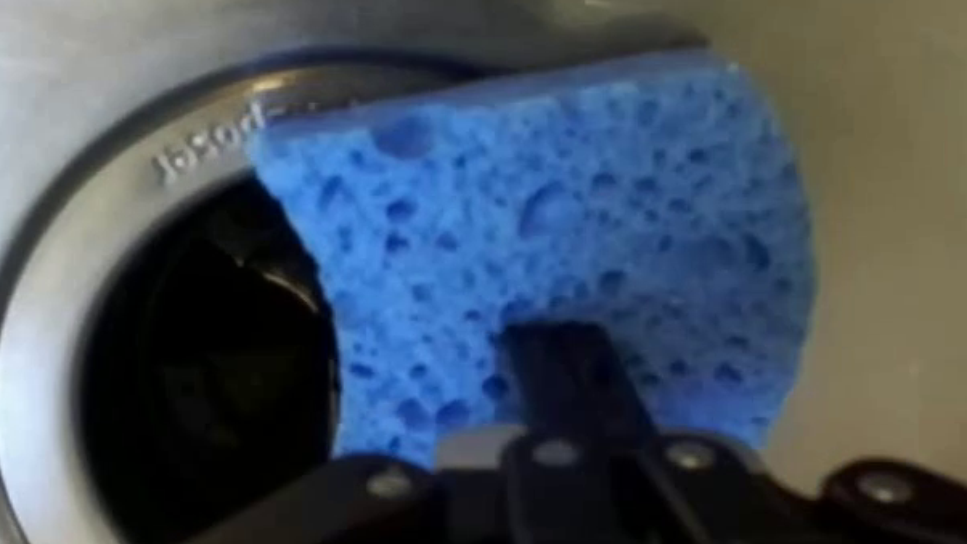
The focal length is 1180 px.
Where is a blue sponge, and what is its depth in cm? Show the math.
Location: (580, 191)
Endpoints: (332, 307), (808, 232)
Size in the image = sqrt((808 - 332)**2 + (307 - 232)**2) = 482 px
True size ~ 6.6 cm
Depth = focal length * true size / size in the image = 1180 * 6.6 / 482 = 16.2 cm
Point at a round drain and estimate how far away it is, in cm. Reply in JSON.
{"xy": [159, 336], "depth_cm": 20.9}
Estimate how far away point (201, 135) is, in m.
0.173
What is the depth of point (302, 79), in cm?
16.9
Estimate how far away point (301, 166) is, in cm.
15.4
